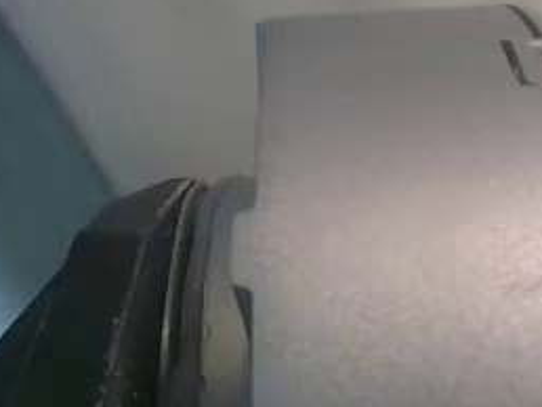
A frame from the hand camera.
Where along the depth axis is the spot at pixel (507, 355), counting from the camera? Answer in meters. 0.066
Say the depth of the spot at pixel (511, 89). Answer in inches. 3.2
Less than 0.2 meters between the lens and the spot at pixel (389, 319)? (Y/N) Y
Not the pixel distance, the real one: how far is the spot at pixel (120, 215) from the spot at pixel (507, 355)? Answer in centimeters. 4.0
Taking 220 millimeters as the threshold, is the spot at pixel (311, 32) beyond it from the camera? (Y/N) N
